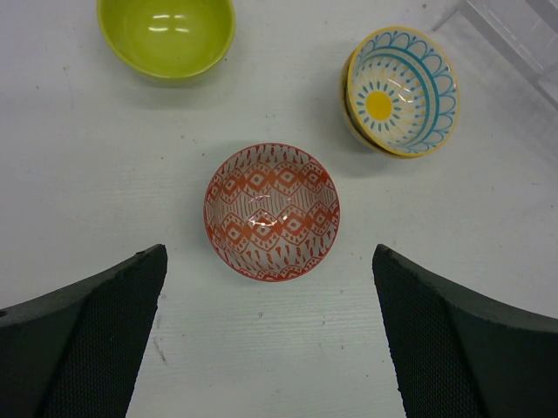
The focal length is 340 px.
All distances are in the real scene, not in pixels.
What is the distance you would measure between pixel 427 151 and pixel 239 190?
0.179 m

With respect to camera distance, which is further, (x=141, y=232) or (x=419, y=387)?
(x=141, y=232)

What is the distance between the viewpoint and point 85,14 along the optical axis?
0.322 m

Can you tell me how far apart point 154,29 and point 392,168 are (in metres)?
0.276

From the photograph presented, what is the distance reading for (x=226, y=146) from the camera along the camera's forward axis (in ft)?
1.111

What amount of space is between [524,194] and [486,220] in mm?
64

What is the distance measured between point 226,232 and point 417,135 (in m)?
0.212

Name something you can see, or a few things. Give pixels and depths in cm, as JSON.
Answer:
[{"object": "counter", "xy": [87, 174], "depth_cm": 31.0}, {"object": "red bowl", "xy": [272, 212], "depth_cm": 33.3}]

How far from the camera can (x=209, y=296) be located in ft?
1.059

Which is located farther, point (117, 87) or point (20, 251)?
point (117, 87)

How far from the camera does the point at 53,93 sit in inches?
12.22

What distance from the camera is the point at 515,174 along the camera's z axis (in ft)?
1.332

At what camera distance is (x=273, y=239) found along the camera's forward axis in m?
0.329

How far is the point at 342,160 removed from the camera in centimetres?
36.2

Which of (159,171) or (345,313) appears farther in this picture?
(345,313)

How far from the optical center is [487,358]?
0.067 metres

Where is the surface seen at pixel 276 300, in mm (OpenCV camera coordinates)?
(-8, 87, 335)

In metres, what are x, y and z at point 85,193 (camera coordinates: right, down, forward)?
(-0.183, -0.017, 0.308)
